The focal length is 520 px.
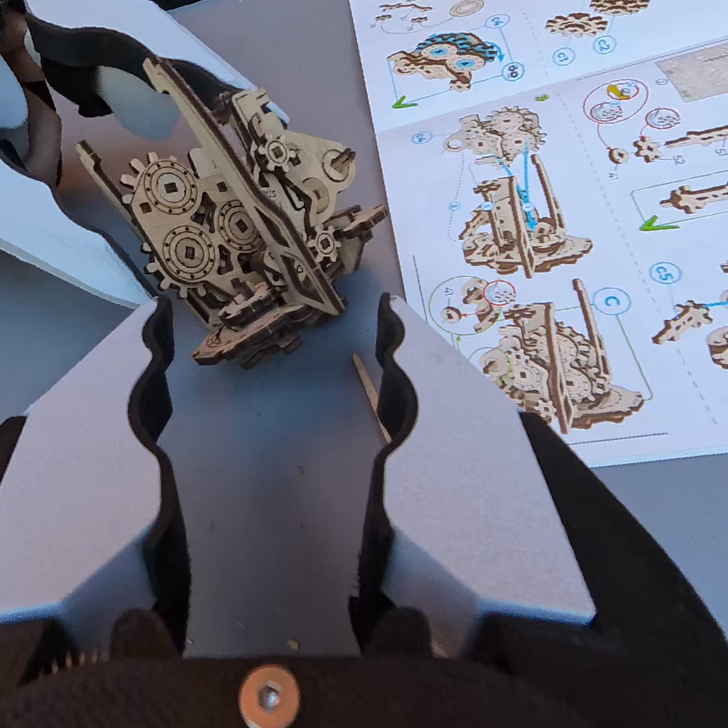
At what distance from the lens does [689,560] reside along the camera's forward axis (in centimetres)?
14.1

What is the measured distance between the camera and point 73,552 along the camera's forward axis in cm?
6.4

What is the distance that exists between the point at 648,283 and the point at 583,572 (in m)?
0.128

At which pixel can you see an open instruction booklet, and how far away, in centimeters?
[595, 158], 19.7 centimeters

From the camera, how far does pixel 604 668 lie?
6.3 centimetres

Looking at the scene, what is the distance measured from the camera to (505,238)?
0.622ft

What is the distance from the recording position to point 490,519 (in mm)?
78

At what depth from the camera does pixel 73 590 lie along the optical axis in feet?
0.196

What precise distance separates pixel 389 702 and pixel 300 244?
4.26 inches

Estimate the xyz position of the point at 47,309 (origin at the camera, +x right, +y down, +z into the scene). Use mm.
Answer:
(-145, -25, 213)

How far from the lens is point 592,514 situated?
0.264 ft

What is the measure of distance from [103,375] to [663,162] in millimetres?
193

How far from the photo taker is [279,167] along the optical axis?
0.144 meters

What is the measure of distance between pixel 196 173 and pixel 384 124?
100 mm

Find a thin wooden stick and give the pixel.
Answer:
(370, 391)

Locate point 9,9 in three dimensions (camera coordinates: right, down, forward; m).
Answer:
(-0.129, -0.129, 0.162)

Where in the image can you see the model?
[237,218]
